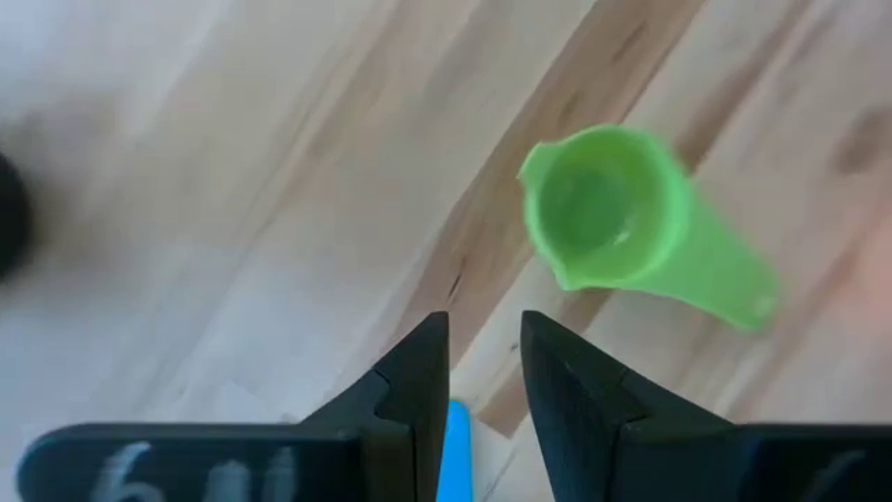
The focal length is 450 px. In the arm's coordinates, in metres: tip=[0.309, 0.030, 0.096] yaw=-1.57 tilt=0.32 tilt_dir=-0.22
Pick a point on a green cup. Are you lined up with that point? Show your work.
Green cup: at (627, 230)
Where the gripper would land: (455, 287)
Gap right in the picture ≈ 0.080 m
Gap up in the picture ≈ 0.026 m
Picture right, in the arm's axes = (cos(yaw), sin(yaw)) = (cos(-1.57), sin(-1.57)) = (0.001, -1.000)
Picture up, in the arm's axes = (-sin(yaw), cos(yaw)) = (1.000, 0.001)
Move = gap right × picture right + gap up × picture up = 0.080 × (0.001, -1.000) + 0.026 × (1.000, 0.001) = (0.026, -0.080) m
New position = tip + move = (0.309, 0.030) + (0.026, -0.080) = (0.335, -0.050) m
Distance to move = √(0.026² + (-0.080)²) = 0.084 m
Lined up (within 0.02 m)? 0.084 ≥ 0.02, so no
